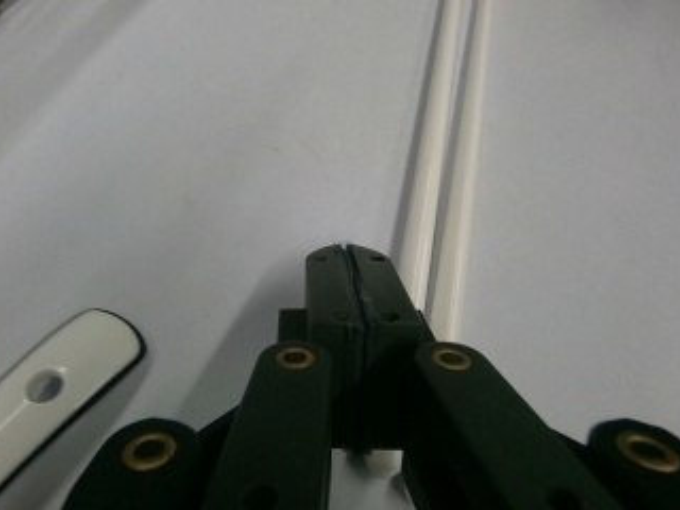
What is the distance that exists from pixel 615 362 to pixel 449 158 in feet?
0.224

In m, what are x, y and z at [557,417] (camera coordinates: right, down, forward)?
(0.050, 0.038, 0.110)

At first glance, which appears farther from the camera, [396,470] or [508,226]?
[508,226]

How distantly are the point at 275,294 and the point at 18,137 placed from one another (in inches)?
3.15

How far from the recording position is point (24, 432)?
8.6 cm

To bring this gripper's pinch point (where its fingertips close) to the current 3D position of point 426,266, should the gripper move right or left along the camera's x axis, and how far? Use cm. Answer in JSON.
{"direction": "right", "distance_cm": 2.0}

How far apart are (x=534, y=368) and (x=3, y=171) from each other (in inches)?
5.53

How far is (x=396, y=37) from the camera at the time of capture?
15.4 centimetres

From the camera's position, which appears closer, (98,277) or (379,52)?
(98,277)

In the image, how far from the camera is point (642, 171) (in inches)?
5.88

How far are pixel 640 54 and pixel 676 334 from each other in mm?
107

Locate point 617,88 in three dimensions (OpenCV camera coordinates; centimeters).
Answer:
(9.4, -5.7, 16.3)

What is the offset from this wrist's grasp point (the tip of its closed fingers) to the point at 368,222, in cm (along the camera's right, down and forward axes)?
(0.6, -1.5, 1.0)

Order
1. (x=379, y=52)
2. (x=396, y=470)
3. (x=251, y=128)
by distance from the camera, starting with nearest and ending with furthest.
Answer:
(x=396, y=470), (x=251, y=128), (x=379, y=52)

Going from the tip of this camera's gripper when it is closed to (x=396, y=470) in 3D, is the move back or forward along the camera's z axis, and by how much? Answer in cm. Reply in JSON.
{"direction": "back", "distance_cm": 2.2}

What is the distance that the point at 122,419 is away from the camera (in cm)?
9.2

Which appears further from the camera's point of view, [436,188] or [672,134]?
[672,134]

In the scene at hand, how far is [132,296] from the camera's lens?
102mm

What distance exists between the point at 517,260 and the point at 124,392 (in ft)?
0.335

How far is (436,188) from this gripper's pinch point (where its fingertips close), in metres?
0.041

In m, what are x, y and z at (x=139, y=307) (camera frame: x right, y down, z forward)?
(-0.046, 0.012, 0.102)

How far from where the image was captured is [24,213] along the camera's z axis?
10.5 centimetres

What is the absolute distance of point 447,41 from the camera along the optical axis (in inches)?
6.20

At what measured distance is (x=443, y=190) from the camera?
0.132m

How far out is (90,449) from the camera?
0.088 m

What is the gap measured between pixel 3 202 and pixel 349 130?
9.3 centimetres

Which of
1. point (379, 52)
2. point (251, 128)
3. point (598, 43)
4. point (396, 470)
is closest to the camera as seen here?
point (396, 470)
